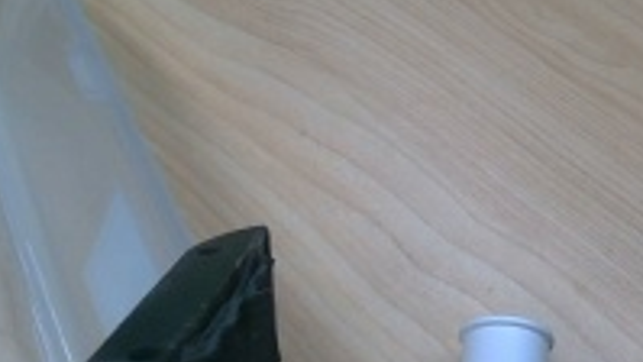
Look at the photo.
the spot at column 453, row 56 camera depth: 283 mm
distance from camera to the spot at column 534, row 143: 251 mm
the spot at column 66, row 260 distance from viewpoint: 237 mm
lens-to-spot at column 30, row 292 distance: 231 mm
